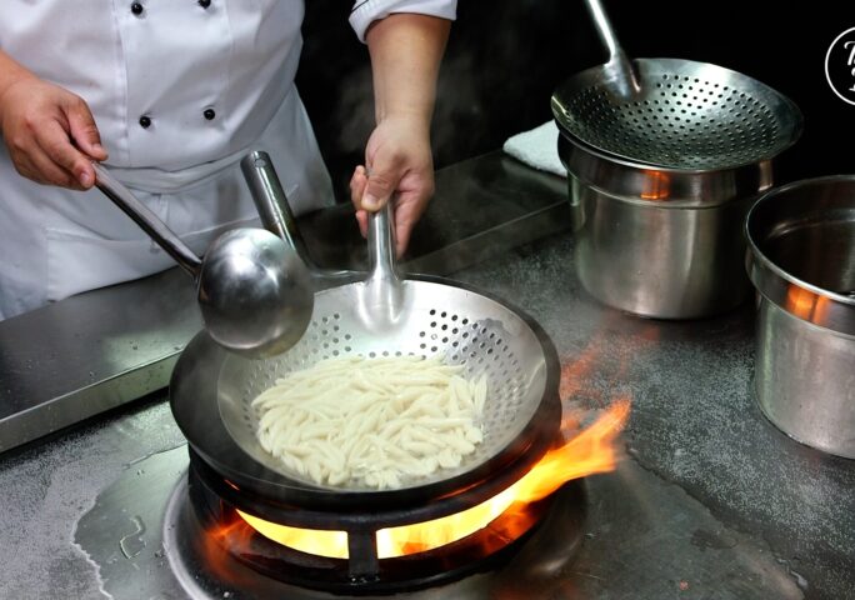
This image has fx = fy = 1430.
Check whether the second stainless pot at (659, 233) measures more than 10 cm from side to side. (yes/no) Yes
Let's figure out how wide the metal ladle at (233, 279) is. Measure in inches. 3.8 in
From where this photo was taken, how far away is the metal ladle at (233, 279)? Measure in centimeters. 127.1 cm
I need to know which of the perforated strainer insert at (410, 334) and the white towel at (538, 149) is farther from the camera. The white towel
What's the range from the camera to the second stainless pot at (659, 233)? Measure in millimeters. 1485 mm
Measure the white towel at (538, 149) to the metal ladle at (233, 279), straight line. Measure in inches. 25.5 in
